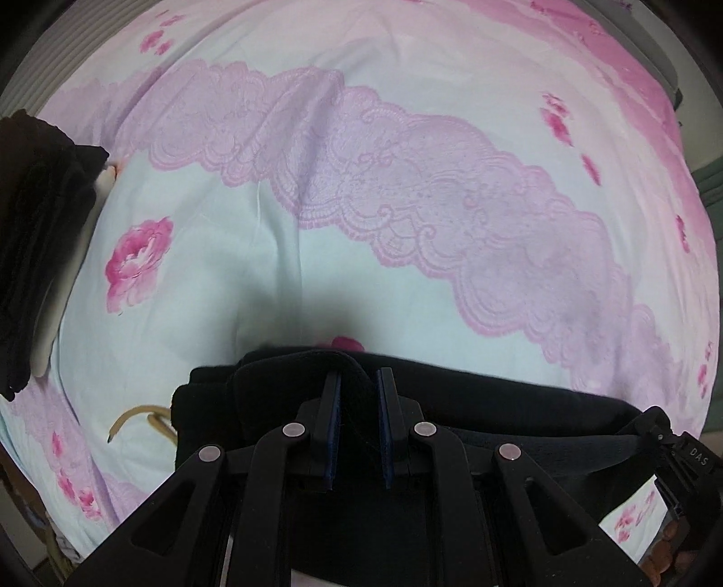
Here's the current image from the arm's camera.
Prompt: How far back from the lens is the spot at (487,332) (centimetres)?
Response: 16.7 cm

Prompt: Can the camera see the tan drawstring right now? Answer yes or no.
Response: yes

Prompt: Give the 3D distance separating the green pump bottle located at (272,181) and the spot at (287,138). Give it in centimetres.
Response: I can't see the green pump bottle here.

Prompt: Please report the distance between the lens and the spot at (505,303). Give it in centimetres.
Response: 16.7 cm

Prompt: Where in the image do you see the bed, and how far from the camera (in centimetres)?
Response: (362,190), 16.7 cm

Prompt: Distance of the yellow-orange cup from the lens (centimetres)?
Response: I don't see the yellow-orange cup anywhere in the frame.

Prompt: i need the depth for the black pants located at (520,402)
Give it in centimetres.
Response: 14.3 cm

